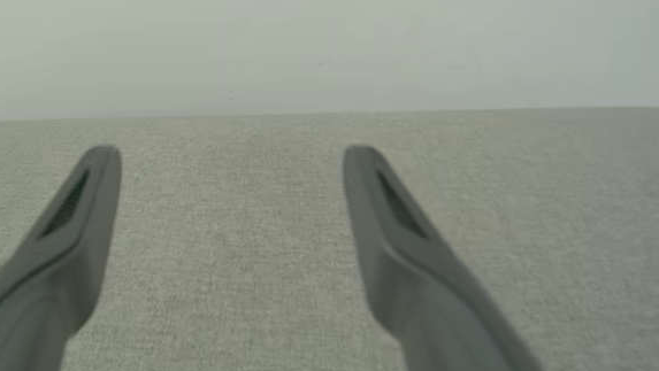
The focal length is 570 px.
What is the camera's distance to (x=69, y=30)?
0.593 m

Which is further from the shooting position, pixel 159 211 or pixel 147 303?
pixel 159 211

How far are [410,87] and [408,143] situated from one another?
0.244 meters

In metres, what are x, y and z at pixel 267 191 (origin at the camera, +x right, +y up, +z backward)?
(-0.039, -0.004, -0.357)

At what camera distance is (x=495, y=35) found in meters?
0.621

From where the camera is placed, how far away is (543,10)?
1.998ft

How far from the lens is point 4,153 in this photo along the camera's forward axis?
40.7 cm

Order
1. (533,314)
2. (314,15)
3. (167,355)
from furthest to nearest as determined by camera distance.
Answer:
(314,15)
(533,314)
(167,355)

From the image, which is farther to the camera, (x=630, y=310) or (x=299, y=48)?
(x=299, y=48)

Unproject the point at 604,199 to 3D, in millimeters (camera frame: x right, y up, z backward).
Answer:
(156, -7, -360)

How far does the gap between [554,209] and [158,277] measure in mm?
225

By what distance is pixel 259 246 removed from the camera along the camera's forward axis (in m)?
0.309

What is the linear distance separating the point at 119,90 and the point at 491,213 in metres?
0.463

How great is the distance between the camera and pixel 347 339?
0.259m

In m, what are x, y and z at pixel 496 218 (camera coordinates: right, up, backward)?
(0.090, -0.017, -0.338)

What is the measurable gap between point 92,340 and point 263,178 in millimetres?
157

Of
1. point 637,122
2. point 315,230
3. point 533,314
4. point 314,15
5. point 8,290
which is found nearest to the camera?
point 8,290

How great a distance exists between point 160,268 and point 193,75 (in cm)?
38.4

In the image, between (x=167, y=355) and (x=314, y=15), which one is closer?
(x=167, y=355)

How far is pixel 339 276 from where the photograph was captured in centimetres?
29.1

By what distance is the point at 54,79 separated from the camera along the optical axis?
2.048 ft

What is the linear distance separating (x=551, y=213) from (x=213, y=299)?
0.647 feet

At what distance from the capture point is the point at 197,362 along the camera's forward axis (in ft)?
0.798
